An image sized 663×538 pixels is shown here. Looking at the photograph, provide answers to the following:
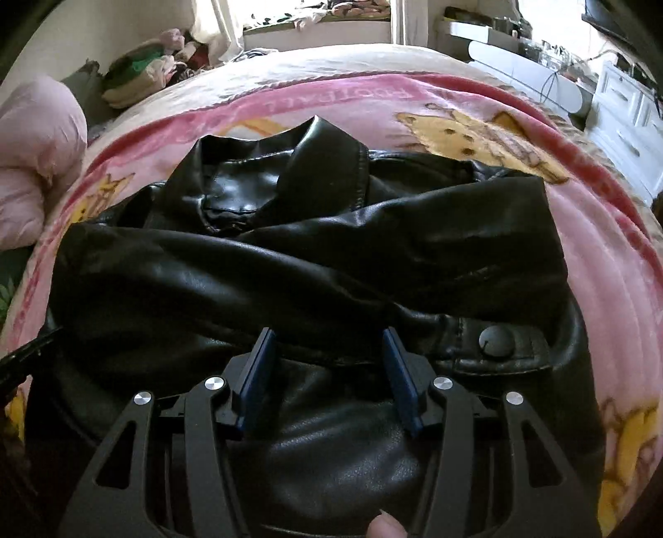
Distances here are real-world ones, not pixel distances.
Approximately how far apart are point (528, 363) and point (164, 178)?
384 mm

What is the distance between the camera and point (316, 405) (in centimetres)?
10.1

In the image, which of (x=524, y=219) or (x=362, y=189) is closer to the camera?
(x=524, y=219)

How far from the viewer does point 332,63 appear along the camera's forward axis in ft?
1.874

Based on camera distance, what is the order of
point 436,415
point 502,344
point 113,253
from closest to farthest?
point 436,415, point 502,344, point 113,253

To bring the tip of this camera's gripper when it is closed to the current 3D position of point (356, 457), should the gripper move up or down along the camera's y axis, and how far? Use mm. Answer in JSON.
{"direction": "down", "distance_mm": 36}

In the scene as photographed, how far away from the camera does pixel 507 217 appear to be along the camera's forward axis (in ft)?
0.369

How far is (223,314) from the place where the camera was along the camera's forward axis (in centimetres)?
11.9

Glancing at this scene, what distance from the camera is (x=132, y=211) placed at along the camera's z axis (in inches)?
7.57

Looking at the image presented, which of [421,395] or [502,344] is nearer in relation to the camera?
[421,395]

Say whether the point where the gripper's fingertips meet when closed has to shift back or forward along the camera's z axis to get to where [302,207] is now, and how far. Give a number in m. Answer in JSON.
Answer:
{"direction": "forward", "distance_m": 0.026}

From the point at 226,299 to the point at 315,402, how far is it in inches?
2.63

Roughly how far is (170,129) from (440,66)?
756 mm

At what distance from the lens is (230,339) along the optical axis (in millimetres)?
117

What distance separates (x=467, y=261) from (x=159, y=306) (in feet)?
0.552

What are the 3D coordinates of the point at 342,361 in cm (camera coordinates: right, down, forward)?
(0.6, 4.3, 11.5)

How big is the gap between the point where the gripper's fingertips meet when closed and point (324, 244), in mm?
51

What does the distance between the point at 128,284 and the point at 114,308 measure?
0.019m

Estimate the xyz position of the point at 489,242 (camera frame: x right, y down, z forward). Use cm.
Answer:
(8.3, -1.5, 11.2)

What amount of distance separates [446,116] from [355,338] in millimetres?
308

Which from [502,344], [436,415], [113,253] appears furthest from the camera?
[113,253]

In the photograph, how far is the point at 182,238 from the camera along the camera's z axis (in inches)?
5.19

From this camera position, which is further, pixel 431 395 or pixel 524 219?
pixel 524 219

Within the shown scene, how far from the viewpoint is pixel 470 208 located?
11.9 centimetres

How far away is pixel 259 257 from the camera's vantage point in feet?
0.406

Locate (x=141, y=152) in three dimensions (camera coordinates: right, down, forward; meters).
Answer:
(-0.355, -0.225, 0.342)

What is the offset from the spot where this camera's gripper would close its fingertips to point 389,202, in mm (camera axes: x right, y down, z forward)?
(31, -74, 2)
